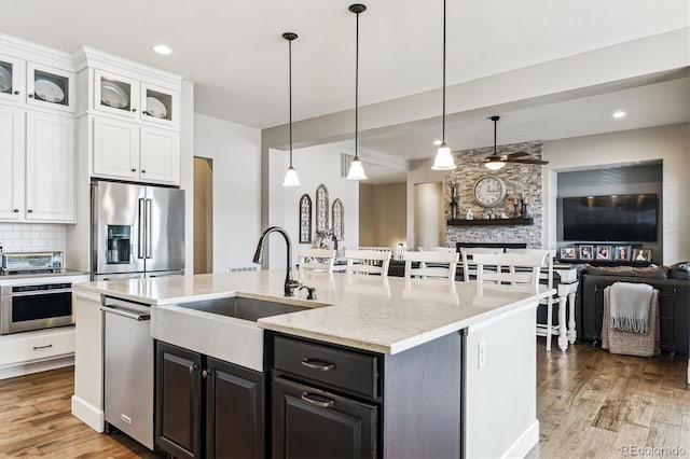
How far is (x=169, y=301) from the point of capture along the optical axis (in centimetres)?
217

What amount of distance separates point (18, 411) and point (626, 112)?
7.38 m

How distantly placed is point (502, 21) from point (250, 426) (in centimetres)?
320

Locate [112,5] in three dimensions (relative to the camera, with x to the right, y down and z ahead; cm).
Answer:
(-166, -160, 310)

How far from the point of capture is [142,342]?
2.25m

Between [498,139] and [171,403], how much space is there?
7.15 meters

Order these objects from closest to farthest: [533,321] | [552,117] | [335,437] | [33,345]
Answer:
[335,437]
[533,321]
[33,345]
[552,117]

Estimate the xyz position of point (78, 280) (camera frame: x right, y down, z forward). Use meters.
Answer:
(-2.35, 0.45, 3.82)

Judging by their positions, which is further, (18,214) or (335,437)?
(18,214)

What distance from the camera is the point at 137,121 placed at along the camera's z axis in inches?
164

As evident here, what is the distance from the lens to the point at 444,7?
304 centimetres

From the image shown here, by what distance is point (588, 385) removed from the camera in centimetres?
354

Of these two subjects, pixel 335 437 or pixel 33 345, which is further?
pixel 33 345

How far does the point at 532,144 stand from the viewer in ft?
26.1

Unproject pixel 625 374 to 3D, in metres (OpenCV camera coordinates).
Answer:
(2.48, 1.28, 3.84)

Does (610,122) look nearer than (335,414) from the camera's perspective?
No

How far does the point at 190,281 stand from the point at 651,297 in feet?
14.4

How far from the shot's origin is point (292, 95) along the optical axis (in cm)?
502

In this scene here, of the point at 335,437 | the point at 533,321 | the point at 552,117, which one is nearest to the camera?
the point at 335,437

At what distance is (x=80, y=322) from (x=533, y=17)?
3.77m

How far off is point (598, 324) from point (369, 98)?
3.62 metres

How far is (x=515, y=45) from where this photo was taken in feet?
12.0

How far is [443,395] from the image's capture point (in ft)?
5.42
